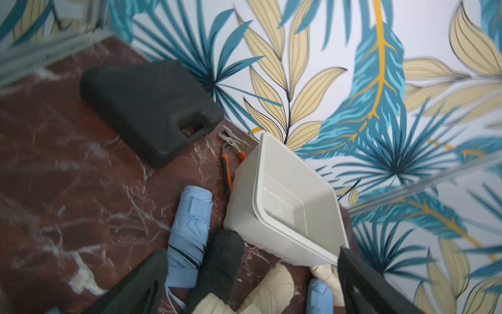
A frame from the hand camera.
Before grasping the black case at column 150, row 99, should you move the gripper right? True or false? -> false
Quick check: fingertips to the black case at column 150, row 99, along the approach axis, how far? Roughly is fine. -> about 29 centimeters
